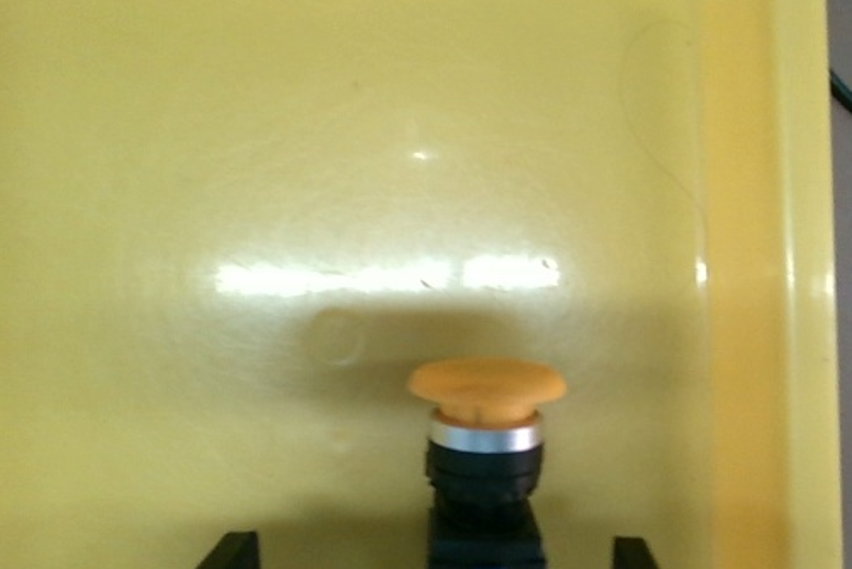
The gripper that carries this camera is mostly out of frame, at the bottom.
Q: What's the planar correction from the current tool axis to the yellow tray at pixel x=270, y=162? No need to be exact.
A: 5 cm to the left and 10 cm up
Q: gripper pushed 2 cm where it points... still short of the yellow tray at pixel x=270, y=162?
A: Yes
